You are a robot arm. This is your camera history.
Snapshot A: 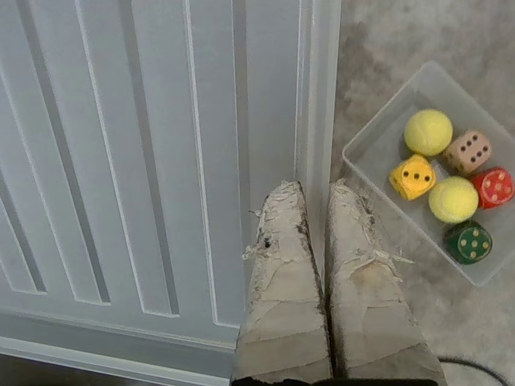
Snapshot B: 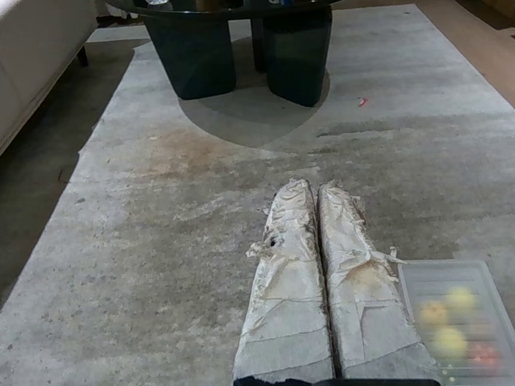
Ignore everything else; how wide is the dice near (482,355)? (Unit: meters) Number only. 0.06
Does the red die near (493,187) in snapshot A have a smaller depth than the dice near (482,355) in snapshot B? yes
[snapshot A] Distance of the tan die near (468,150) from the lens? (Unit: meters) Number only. 0.52
